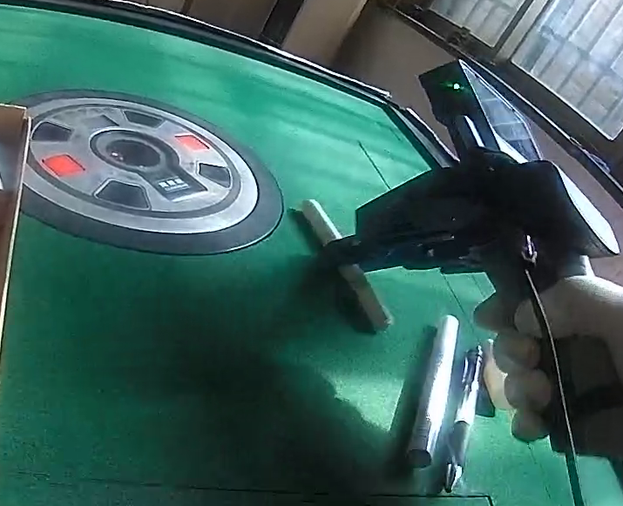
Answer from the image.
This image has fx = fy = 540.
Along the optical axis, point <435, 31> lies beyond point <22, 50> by 1517 mm.
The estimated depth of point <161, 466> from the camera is 196 mm.
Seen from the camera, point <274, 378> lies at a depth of 266 mm.
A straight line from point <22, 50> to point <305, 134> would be 311 mm long.
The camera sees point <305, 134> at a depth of 575 mm.
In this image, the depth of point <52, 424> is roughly 187 mm.
